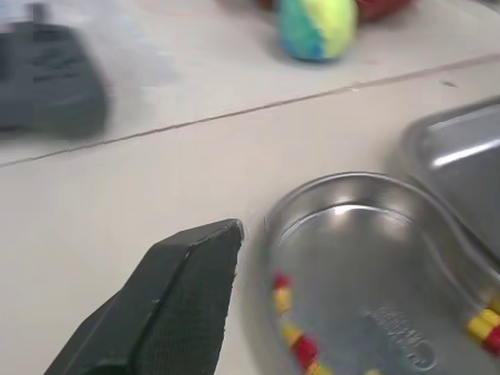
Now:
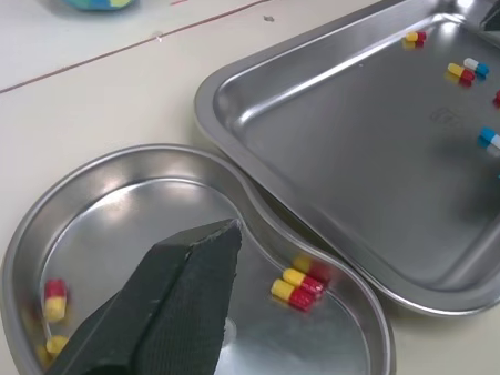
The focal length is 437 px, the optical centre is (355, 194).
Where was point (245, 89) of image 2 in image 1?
[439, 138]
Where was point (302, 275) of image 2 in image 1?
[498, 318]
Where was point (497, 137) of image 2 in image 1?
out of view
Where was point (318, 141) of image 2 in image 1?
out of view
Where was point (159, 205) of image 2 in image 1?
[362, 228]
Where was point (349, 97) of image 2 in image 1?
out of view
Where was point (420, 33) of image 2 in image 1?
out of view
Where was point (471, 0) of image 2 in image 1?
out of view
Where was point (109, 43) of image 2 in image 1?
[316, 87]
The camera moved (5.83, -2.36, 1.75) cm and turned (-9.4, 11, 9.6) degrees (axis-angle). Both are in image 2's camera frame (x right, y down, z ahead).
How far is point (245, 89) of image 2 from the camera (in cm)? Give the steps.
Same point in image 1: (439, 138)
Lens distortion: small
With the camera's turn undone = (439, 138) rotated by (9.4, -11, -9.6) degrees = (339, 58)
Shift in x = 339 - 245 = 94 px
Pixels from centre = 339 - 355 = -16 px
Depth = (focal length * move right - pixels from centre * move ahead) / shift = (437 * 5.83 - (-16) * 1.75) / 94 = (2547.71 - (-28)) / 94 = 2575.71 / 94 = 27.4 cm
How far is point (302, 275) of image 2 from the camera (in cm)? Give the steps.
Same point in image 1: (498, 318)
Lens distortion: small
With the camera's turn undone = (498, 318) rotated by (9.4, -11, -9.6) degrees = (419, 223)
Shift in x = 419 - 302 = 117 px
Pixels from centre = 419 - 355 = 64 px
Depth = (focal length * move right - pixels from centre * move ahead) / shift = (437 * 5.83 - 64 * 1.75) / 117 = (2547.71 - 112) / 117 = 2435.71 / 117 = 20.8 cm
